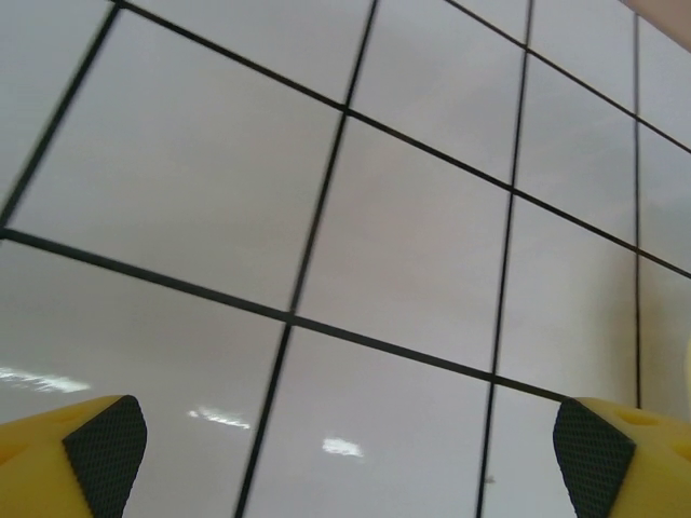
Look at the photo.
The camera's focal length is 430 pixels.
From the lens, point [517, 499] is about 18.6 cm away.
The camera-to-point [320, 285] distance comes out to 17.3 cm.
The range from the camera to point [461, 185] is 21.5 cm.
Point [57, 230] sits 14.1 cm from the camera.
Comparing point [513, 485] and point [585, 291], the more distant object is point [585, 291].
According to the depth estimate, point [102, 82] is 15.7 cm from the camera.
